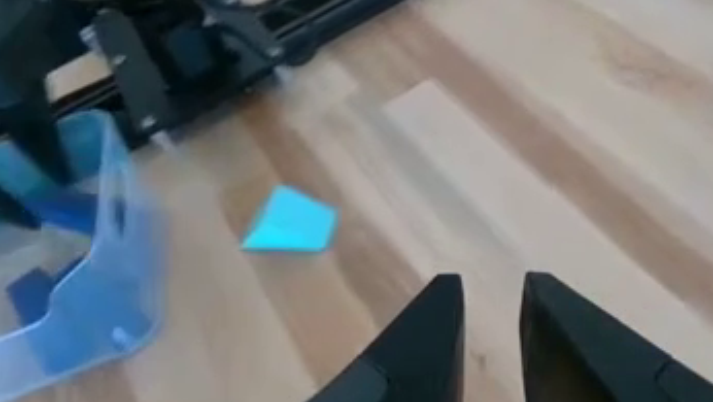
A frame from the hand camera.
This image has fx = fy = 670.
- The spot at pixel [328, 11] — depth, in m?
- Maybe 0.563m.
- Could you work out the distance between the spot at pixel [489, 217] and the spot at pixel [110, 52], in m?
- I get 0.375m.
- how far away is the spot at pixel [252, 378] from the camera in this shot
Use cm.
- Maybe 37.3cm.
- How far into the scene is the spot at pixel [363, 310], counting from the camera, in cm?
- 37.8cm or so.
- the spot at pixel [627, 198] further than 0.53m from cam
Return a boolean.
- False
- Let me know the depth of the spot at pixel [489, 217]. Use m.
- Approximately 0.391m.
